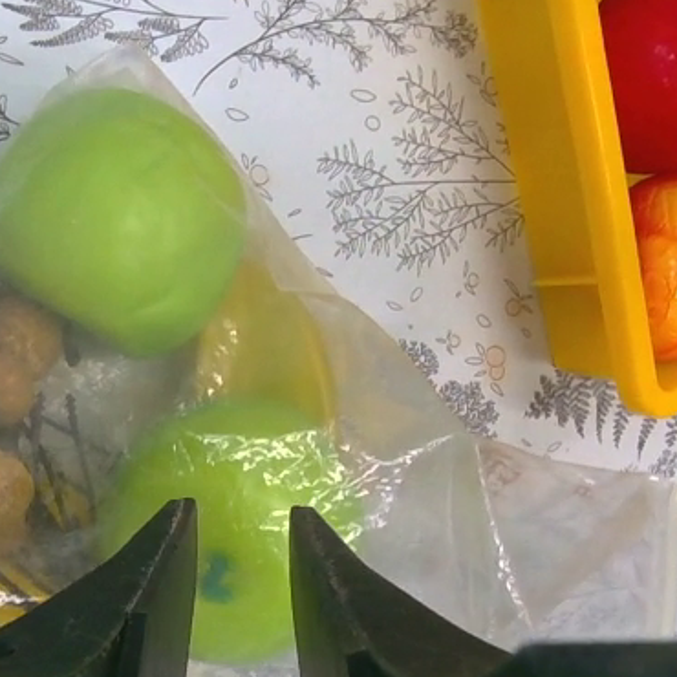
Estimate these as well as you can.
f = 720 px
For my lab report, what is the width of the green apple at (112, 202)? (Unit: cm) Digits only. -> 7.1
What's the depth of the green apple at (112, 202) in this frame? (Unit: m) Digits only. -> 0.190
